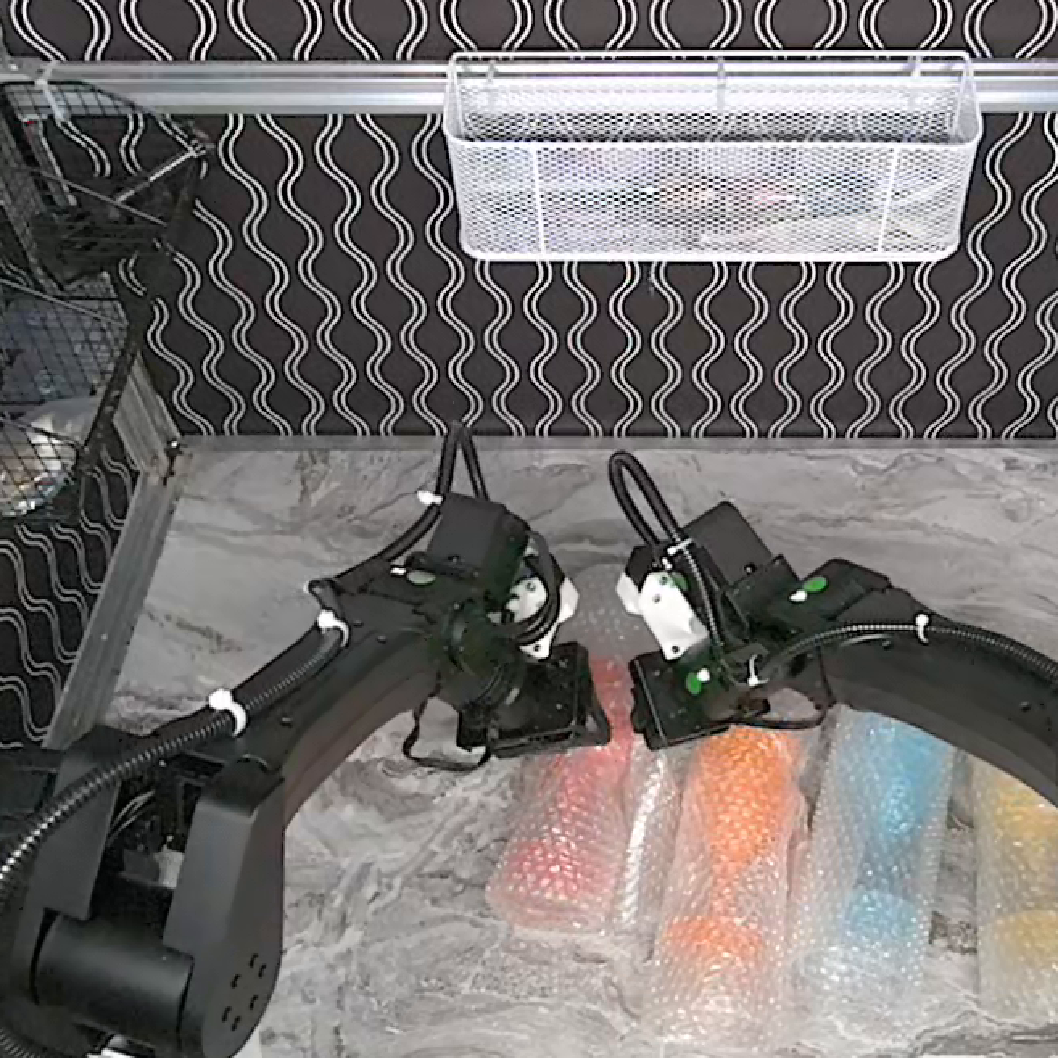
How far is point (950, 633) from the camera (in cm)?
65.0
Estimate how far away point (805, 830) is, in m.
0.904
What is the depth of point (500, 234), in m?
0.922
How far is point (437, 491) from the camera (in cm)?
78.5
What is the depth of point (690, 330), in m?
1.171
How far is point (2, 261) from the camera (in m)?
1.007
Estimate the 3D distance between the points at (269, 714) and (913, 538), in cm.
75.0
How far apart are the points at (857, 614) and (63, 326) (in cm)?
65.3
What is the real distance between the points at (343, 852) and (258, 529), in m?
0.363
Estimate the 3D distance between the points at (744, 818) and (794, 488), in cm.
43.3
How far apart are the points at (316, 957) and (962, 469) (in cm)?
75.4
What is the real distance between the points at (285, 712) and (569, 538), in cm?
61.0
